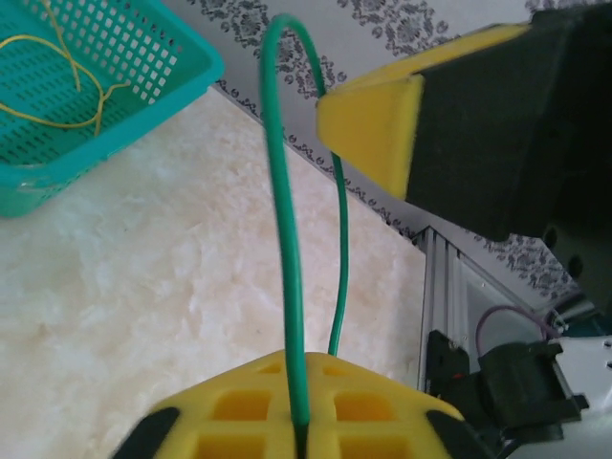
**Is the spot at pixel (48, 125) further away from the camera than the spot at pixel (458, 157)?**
yes

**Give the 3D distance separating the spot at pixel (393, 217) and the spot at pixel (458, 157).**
0.583 m

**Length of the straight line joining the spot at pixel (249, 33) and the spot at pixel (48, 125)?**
0.317 m

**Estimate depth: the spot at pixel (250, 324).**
0.365 m

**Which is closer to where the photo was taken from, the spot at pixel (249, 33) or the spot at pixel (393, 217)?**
the spot at pixel (249, 33)

